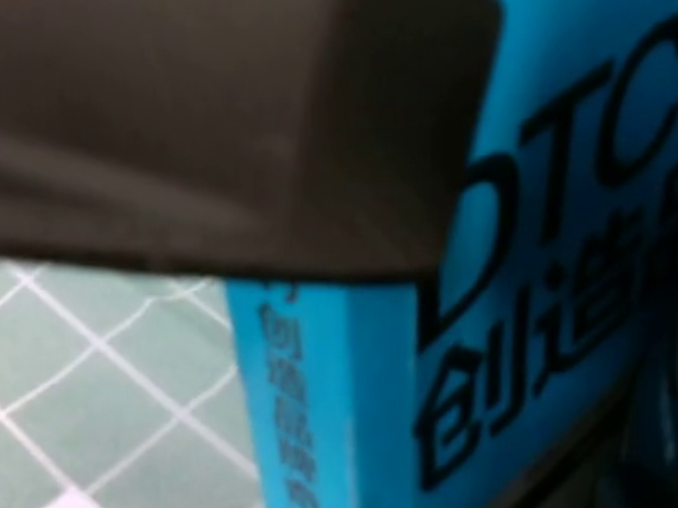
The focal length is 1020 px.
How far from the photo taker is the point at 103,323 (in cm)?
35.7

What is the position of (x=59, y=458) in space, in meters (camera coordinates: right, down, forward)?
(-0.086, 0.063, 0.315)

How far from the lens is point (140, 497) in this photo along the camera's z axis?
304mm

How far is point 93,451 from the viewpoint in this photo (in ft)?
1.036

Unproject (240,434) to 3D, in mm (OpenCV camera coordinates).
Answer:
(-31, 57, 320)

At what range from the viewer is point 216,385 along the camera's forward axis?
33.5 centimetres

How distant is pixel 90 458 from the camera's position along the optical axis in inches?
12.37

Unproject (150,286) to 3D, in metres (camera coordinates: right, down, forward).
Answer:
(-0.068, 0.012, 0.369)

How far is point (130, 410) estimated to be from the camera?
32.8cm

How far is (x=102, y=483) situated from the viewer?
12.09 inches

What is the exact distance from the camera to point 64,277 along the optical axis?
0.375 meters

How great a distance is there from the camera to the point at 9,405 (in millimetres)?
333

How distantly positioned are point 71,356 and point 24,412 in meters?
0.026
